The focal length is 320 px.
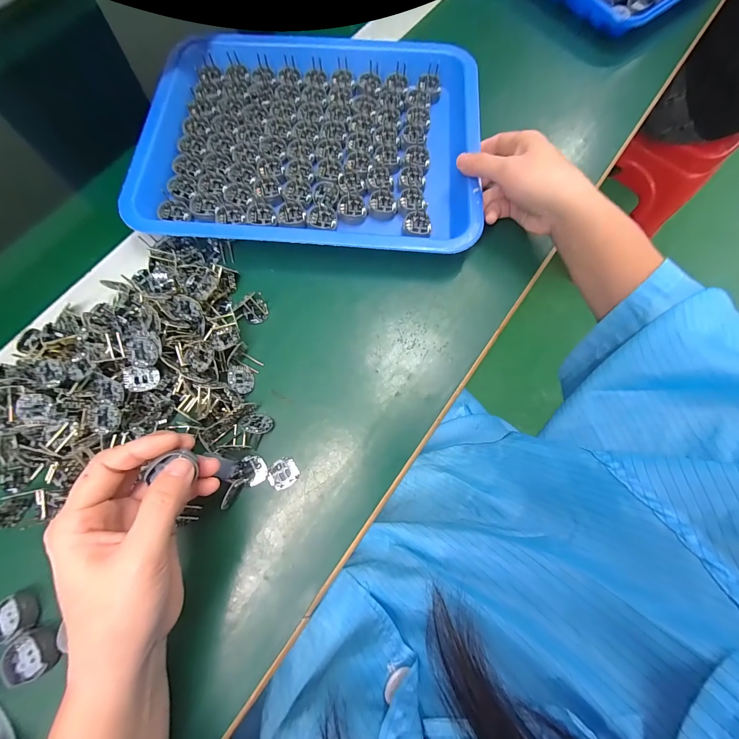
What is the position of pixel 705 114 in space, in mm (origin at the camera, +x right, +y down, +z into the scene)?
(720, -547, 688)

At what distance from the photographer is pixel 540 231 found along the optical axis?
0.29 metres

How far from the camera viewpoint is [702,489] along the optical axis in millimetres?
174

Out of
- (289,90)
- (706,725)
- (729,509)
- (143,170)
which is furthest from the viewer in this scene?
(289,90)

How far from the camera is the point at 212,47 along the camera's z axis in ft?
1.17

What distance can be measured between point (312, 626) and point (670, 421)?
1.059ft

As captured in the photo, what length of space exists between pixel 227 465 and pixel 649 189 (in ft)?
3.94

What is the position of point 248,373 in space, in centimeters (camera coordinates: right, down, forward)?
(-10.5, 0.4, 27.8)

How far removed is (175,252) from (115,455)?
0.19 metres

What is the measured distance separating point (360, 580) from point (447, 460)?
0.450 ft

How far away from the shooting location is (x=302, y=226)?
0.31 m

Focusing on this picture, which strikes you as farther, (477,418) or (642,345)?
(477,418)

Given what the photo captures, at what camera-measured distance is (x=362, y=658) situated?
0.21 m

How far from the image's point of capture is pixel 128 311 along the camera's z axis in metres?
0.26

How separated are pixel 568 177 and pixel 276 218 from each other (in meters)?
0.25

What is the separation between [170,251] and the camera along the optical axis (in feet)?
0.97

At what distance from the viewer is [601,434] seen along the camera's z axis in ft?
0.84

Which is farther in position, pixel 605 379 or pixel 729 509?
pixel 605 379

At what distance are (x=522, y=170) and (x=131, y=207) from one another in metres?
0.34

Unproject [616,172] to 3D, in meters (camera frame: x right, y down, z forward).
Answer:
(0.709, -0.564, 0.922)

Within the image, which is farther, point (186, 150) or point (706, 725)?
point (186, 150)

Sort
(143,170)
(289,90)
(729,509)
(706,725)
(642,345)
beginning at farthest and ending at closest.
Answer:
(289,90) → (143,170) → (642,345) → (729,509) → (706,725)

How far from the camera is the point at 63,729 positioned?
15.9 centimetres
